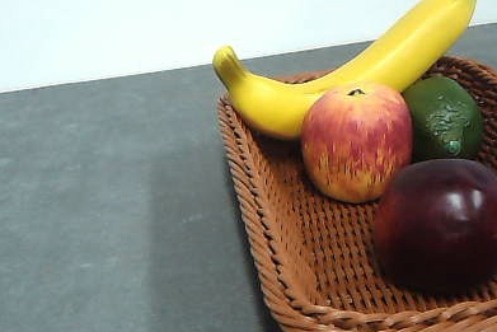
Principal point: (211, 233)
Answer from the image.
What is the 3D position of the banana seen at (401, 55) relative to the camera, given as x, y, z in centimeters with axes x right, y down, z forward?
13.0, -12.2, 39.7
What are the coordinates, in centimeters, of the red-and-yellow apple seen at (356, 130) in a camera-centered frame with axes x right, y down, z forward?
8.5, -6.1, 34.1
